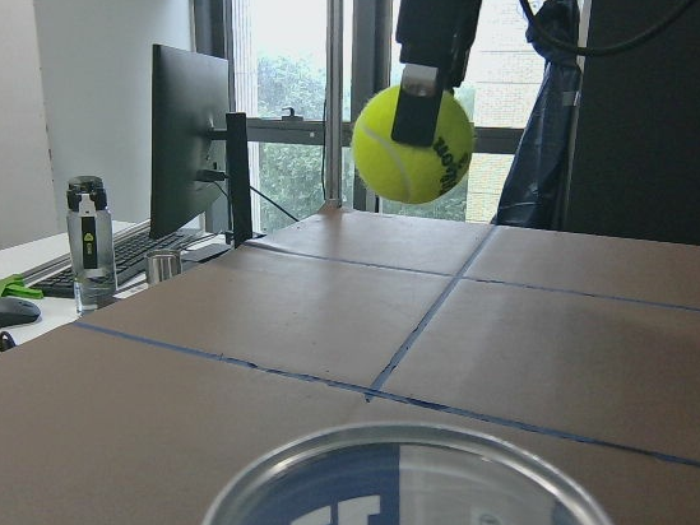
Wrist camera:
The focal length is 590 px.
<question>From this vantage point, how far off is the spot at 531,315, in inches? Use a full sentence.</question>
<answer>Measured from the camera, the spot at 531,315 is 31.1 inches away.</answer>
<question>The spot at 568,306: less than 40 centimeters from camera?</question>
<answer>Nope.</answer>
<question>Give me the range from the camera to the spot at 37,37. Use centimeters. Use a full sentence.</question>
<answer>In camera coordinates, the spot at 37,37 has a depth of 210.0 centimeters.</answer>
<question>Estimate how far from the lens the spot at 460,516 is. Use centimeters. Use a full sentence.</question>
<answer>The distance from the camera to the spot at 460,516 is 41.7 centimeters.</answer>
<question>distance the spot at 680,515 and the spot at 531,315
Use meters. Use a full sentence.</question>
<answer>The spot at 680,515 and the spot at 531,315 are 0.383 meters apart.</answer>
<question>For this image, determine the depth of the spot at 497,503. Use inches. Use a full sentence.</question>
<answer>The spot at 497,503 lies at roughly 17.0 inches from the camera.</answer>
